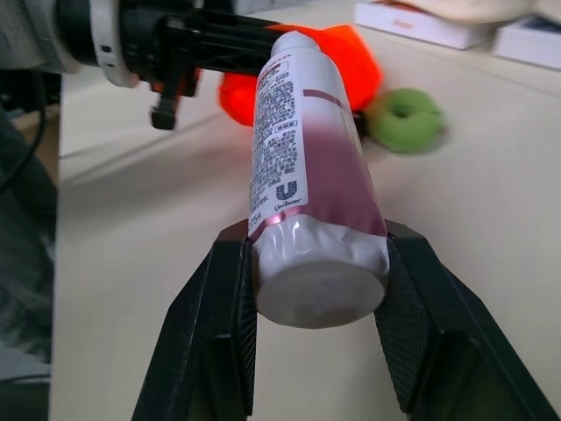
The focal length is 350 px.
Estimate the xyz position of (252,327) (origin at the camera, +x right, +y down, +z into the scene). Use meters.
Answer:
(-0.005, 0.024, 0.071)

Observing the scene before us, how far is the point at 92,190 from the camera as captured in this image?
0.25m

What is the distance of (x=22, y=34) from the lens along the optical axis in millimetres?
170

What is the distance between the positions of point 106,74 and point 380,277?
0.19 metres

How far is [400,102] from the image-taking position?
0.836 ft

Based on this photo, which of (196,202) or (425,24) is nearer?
(196,202)

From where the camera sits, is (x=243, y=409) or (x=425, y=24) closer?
(x=243, y=409)

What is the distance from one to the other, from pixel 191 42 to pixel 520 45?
325 mm

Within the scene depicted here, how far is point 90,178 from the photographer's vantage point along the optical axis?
0.26 meters

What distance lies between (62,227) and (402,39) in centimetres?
41.8

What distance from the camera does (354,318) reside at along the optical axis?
0.08 meters

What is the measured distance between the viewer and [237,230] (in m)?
0.09

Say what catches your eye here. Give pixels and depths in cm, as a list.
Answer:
- green tag (405, 119): 24.2 cm
- white tube (311, 189): 7.7 cm

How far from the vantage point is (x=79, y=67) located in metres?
0.20

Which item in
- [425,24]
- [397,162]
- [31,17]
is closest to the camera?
[31,17]

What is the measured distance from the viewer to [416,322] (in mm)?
62

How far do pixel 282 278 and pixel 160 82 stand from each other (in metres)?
0.16

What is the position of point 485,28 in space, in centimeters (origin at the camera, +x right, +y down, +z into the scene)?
(22.3, -19.4, 36.6)
